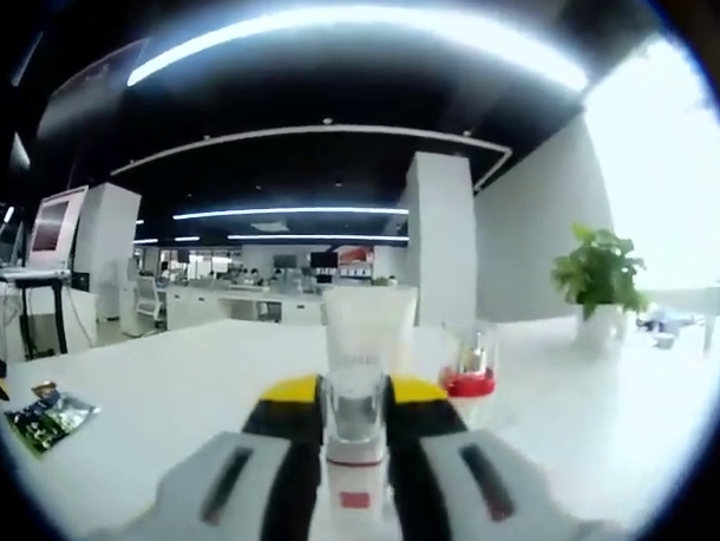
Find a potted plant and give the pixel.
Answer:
(599, 279)

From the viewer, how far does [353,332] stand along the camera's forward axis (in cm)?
14.3

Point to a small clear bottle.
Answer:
(355,422)

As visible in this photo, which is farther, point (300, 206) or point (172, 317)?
point (300, 206)

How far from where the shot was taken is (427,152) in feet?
9.392

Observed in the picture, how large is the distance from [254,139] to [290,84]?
1115 mm

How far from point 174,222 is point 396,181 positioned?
15.385 ft

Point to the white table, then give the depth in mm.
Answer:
(188, 403), 269 mm

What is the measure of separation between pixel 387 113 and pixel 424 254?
163.8 cm

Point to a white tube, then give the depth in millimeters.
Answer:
(371,324), 145 millimeters

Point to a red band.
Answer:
(470, 385)

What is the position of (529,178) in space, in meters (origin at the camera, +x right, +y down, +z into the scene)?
(2.054, -1.098, 2.336)

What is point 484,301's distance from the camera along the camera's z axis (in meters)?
3.361

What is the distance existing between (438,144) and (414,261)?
1.524 metres

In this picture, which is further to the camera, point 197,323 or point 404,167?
point 404,167

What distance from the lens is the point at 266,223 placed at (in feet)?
15.081

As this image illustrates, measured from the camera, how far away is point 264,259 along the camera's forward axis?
481.7cm

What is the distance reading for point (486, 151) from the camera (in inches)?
106.42

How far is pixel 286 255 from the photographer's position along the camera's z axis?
15.843 ft

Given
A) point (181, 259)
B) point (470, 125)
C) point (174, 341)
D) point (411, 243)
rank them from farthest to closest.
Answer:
point (181, 259) → point (411, 243) → point (470, 125) → point (174, 341)

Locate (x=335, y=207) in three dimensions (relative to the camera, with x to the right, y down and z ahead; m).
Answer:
(-0.454, -1.196, 4.579)

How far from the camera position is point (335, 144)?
2.883m
